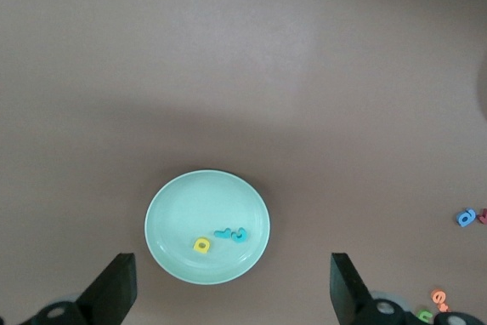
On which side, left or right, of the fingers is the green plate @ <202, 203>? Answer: Left
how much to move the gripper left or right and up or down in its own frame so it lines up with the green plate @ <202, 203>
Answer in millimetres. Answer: Left 76 millimetres, then down 82 millimetres
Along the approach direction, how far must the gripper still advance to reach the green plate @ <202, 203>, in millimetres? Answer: Roughly 371 millimetres
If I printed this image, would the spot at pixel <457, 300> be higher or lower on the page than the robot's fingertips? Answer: Lower
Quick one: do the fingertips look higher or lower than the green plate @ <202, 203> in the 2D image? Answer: Lower
